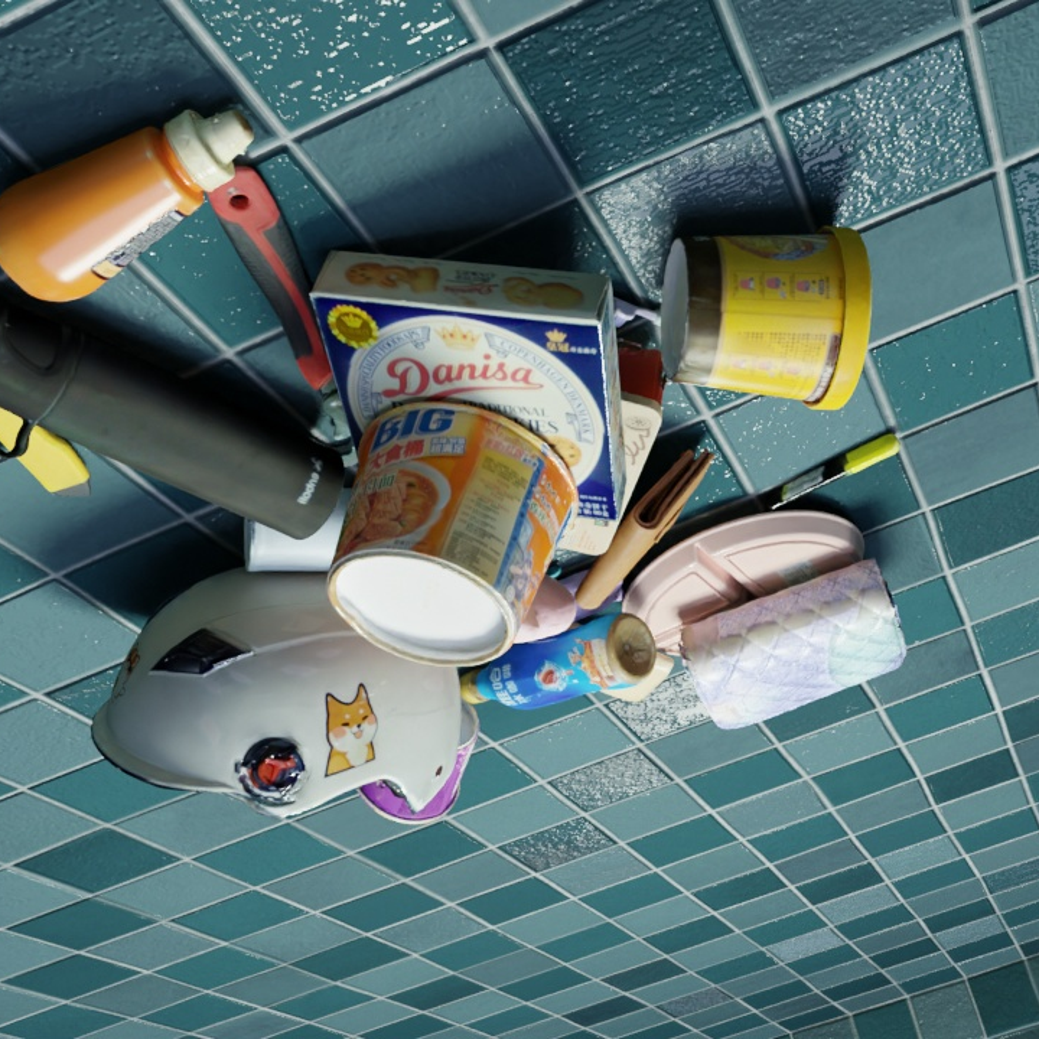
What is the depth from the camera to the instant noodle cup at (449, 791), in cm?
125.3
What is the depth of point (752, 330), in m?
0.800
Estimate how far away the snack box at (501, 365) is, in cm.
84.7
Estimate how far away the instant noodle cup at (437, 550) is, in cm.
84.4
